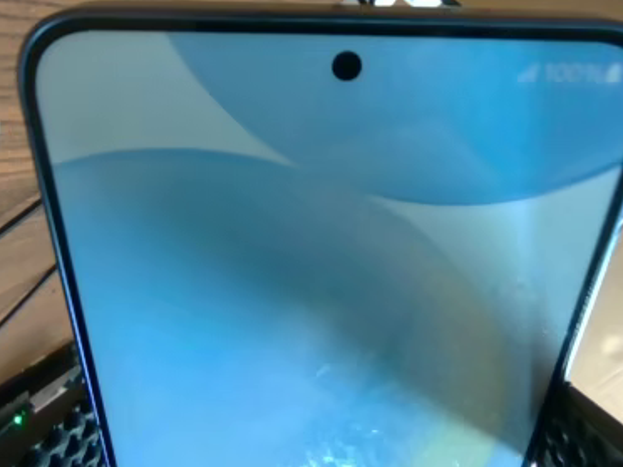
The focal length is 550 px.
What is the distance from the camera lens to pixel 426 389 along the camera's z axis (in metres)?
0.09

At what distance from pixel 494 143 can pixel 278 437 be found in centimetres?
5.8

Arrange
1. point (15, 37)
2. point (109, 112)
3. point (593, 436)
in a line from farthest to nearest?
1. point (15, 37)
2. point (593, 436)
3. point (109, 112)

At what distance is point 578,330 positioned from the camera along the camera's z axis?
0.263ft

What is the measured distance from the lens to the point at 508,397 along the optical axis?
86 millimetres

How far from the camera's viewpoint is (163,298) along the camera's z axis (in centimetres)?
7.6

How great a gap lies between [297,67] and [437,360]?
48 millimetres

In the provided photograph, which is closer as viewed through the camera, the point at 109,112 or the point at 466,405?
the point at 109,112

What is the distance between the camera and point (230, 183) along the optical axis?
0.221ft

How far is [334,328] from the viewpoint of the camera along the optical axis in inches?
3.13

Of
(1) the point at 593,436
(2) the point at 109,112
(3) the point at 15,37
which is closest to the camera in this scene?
(2) the point at 109,112

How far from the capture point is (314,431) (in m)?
0.09

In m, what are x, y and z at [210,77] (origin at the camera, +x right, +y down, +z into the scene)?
(-0.011, -0.017, 0.061)

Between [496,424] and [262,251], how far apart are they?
4.9 cm

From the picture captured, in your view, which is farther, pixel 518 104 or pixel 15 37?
pixel 15 37

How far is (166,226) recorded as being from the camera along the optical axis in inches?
2.77

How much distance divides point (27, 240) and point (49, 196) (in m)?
0.29

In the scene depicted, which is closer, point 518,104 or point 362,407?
point 518,104

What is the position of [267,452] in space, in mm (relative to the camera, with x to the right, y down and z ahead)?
(-7, 37, 92)

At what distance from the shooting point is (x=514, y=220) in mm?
71

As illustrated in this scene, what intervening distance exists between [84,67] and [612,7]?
0.94m

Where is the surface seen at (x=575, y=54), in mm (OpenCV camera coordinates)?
(29, -20, 60)
